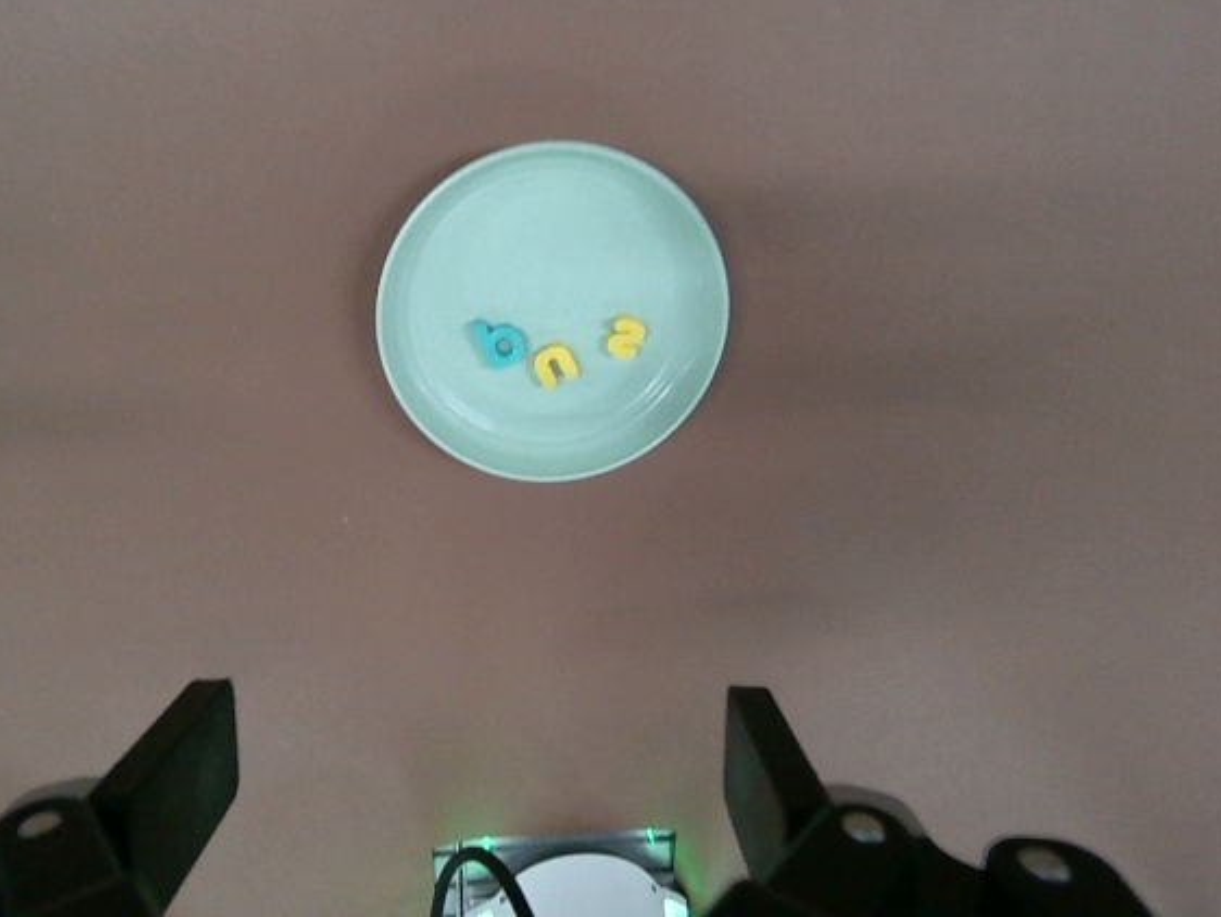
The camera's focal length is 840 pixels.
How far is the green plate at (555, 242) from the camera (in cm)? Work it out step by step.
True span ≈ 19.7 cm
Edges: (376, 310), (728, 310)
Span in pixels = 728 - 376 = 352 px
Distance = focal length × true span / span in pixels = 840 × 19.7 / 352 = 47.0 cm
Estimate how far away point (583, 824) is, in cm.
66.6
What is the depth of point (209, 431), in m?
0.506
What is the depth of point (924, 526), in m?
0.575
